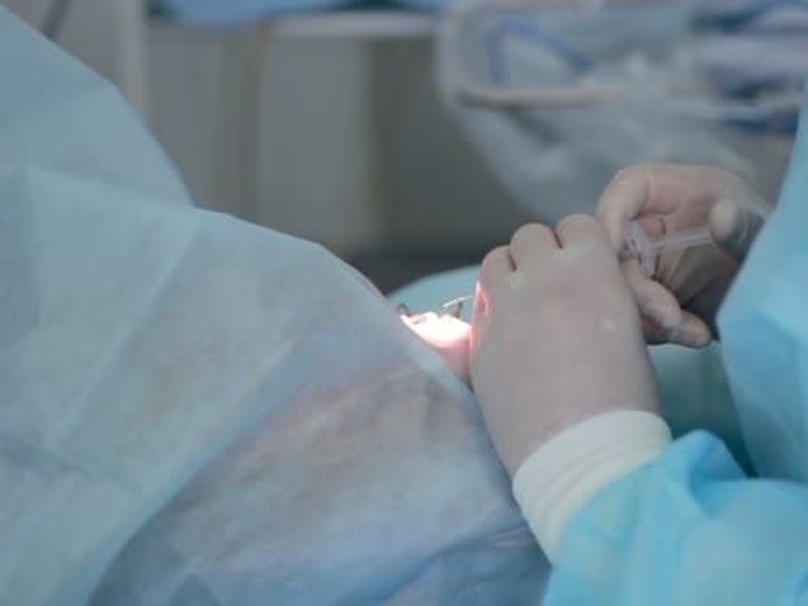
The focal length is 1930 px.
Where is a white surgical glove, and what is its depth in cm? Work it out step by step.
Position in the image: (560, 369)
Endpoints: (546, 227), (553, 550)
Size in the image = sqrt((553 - 546)**2 + (550 - 227)**2) = 323 px
Actual size ~ 16.8 cm
Depth = focal length * actual size / size in the image = 1930 * 16.8 / 323 = 100.4 cm
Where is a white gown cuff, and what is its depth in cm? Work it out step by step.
Position in the image: (583, 468)
Endpoints: (523, 514), (652, 413)
Size in the image = sqrt((652 - 523)**2 + (514 - 413)**2) = 164 px
Actual size ~ 8.3 cm
Depth = focal length * actual size / size in the image = 1930 * 8.3 / 164 = 97.7 cm
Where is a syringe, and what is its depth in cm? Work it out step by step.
Position in the image: (693, 236)
Endpoints: (621, 252), (762, 222)
Size in the image = sqrt((762 - 621)**2 + (252 - 222)**2) = 144 px
Actual size ~ 8.0 cm
Depth = focal length * actual size / size in the image = 1930 * 8.0 / 144 = 107.2 cm
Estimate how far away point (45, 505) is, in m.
0.966
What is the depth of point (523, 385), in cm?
100.2
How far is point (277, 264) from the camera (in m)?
1.026
